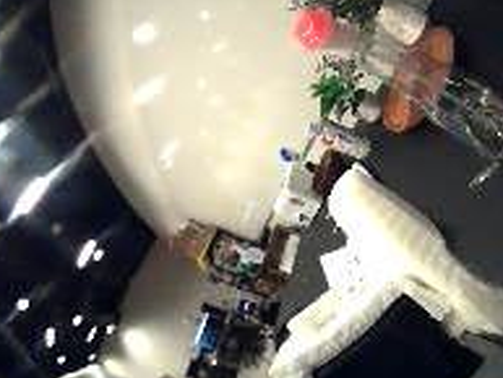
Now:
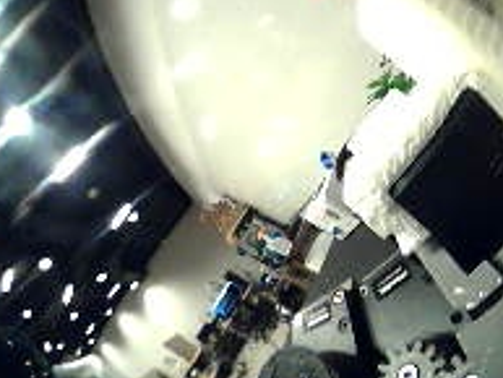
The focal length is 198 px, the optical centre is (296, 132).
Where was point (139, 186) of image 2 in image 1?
[100, 222]
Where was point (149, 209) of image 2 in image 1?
[111, 248]
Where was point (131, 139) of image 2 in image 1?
[89, 171]
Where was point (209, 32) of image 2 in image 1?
[173, 55]
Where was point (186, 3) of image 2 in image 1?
[146, 27]
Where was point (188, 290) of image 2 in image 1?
[166, 330]
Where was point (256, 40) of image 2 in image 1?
[216, 61]
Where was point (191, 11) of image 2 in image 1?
[150, 34]
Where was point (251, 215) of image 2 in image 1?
[219, 235]
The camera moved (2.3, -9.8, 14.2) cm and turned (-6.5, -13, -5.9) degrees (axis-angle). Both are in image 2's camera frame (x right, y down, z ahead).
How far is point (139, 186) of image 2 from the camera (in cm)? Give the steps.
In image 1: (100, 222)
Lens distortion: too large to triangulate
Estimated depth ≈ 355.9 cm
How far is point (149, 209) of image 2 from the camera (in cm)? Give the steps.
In image 1: (111, 248)
Lens distortion: too large to triangulate
Estimated depth ≈ 402.9 cm
